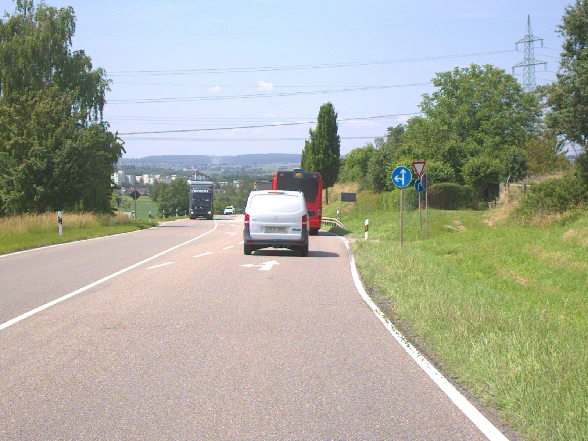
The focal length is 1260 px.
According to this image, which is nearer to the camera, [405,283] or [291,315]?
[291,315]

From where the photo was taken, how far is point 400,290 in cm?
2145

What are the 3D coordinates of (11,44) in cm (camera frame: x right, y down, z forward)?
(-1788, -1107, 7983)

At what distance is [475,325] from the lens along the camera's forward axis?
512 inches

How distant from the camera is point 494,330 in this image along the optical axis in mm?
12906

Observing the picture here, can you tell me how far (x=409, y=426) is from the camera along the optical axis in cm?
865

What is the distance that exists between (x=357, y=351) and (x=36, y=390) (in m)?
4.03

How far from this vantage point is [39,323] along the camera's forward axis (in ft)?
50.5

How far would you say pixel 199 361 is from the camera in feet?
39.4

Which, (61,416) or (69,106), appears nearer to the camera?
(61,416)

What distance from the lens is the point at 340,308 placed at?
59.9ft

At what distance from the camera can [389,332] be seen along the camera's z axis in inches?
587

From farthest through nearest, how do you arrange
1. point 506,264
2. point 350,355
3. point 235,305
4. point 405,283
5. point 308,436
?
point 506,264, point 405,283, point 235,305, point 350,355, point 308,436

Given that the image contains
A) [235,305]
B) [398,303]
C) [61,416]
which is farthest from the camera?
[398,303]

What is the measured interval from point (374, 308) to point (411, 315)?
100 centimetres

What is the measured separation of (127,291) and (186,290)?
99 cm

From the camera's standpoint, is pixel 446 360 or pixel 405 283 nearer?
pixel 446 360

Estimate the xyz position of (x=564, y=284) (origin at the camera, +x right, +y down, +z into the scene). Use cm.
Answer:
(490, 116, 2281)

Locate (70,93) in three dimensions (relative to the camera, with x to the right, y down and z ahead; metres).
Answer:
(-13.31, -7.47, 74.84)

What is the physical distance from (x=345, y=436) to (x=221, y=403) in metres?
1.59

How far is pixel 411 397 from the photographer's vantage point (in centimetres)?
996

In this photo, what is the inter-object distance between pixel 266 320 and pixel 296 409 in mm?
6896

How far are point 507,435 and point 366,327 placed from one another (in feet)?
23.2
